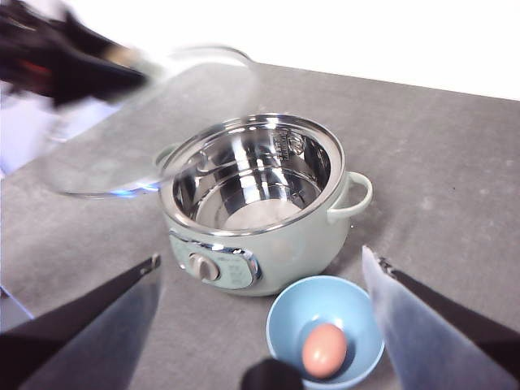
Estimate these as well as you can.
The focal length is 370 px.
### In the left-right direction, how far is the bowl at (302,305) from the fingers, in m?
Around 0.042 m to the right.

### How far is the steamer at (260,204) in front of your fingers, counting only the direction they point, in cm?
Approximately 40.7 cm.

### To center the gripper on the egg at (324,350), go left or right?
The answer is right.

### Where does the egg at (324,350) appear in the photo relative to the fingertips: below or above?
In the photo, the egg at (324,350) is below the fingertips.

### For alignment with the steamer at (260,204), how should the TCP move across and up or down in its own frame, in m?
Go 0.008 m to the left and 0.147 m down.

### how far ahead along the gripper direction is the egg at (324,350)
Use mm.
I'd say 177 mm.

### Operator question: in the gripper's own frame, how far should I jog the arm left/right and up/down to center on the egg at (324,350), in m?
To center the egg at (324,350) on the tool axis, the gripper moves 0.060 m to the right and 0.213 m down.

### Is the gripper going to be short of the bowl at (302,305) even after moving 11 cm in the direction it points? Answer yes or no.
Yes.

